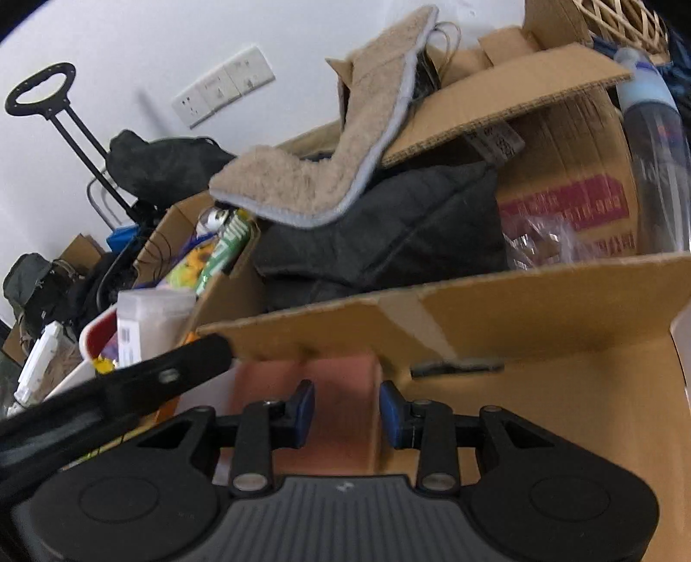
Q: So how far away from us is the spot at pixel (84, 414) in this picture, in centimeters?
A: 6.3 cm
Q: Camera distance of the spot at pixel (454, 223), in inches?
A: 6.0 in
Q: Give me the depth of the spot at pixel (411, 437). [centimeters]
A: 9.2 cm
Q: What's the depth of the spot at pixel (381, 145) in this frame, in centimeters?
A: 20.2 cm
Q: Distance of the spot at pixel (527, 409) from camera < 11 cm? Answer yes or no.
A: no
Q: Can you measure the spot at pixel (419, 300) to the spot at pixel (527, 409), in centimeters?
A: 8.8 cm
